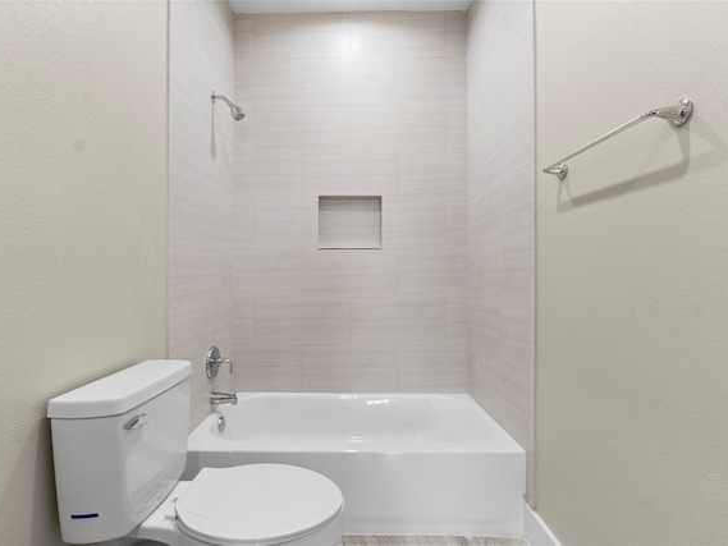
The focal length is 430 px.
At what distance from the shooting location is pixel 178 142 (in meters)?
1.72

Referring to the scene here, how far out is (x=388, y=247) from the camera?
2546mm

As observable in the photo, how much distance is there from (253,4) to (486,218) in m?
1.80

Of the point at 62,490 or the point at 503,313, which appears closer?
the point at 62,490

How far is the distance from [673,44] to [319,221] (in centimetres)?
188

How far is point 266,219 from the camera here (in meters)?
2.53

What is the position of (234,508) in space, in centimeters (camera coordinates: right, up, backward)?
(-36, -65, -117)

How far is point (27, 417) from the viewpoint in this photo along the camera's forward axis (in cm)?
92

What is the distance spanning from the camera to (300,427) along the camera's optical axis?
2.45m

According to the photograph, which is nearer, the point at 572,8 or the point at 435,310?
the point at 572,8

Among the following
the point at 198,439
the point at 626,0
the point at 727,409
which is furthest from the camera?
the point at 198,439

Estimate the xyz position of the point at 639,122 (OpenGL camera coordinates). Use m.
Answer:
(0.64, 0.35, -1.01)

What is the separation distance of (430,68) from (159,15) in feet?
5.03

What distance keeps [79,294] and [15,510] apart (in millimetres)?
499

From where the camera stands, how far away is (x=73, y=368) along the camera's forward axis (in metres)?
1.07

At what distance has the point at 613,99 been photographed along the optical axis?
119 cm

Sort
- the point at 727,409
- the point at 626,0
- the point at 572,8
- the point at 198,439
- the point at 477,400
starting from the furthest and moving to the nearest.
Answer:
the point at 477,400, the point at 198,439, the point at 572,8, the point at 626,0, the point at 727,409

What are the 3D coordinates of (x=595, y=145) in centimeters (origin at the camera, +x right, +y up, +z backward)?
(64, 36, -121)

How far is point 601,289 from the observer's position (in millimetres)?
1246

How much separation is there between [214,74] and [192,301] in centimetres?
119

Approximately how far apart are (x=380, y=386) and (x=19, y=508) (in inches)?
72.8

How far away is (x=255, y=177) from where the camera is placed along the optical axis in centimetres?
252

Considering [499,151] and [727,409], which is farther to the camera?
[499,151]
